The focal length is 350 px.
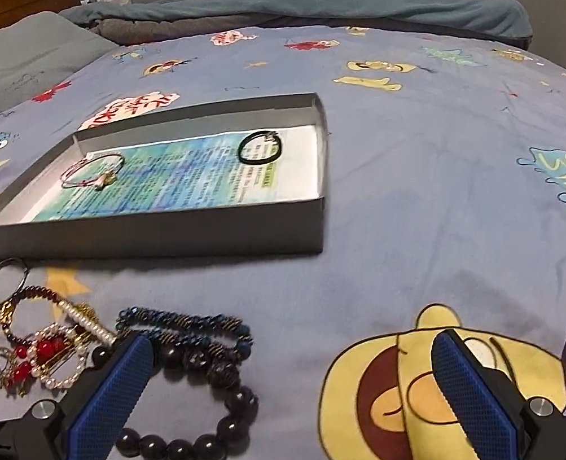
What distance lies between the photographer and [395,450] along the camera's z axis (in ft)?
0.397

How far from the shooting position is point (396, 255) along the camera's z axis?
18.0 cm

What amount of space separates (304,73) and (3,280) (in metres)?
0.507

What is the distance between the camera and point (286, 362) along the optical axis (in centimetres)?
15.1

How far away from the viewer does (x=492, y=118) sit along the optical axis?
1.124ft

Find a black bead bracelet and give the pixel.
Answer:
(202, 412)

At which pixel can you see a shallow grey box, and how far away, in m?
(158, 240), 0.194 m

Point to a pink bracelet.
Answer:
(92, 169)

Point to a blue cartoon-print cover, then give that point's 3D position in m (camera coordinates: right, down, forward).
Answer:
[462,185], at (0.135, -0.034, 0.237)

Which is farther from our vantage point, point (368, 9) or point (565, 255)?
point (368, 9)

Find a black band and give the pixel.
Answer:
[260,149]

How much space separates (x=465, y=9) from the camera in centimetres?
89.5

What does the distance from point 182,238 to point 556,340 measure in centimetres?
21.6

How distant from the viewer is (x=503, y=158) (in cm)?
26.5

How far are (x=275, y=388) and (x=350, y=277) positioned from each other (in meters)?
0.066

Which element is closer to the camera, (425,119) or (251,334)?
(251,334)

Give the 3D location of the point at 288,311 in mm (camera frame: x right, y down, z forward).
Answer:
(2, 39, 166)

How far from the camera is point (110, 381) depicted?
7.7 centimetres

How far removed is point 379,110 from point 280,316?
0.962 feet

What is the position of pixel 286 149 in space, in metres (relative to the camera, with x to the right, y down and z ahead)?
(0.003, -0.070, 0.298)

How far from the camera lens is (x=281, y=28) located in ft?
3.402
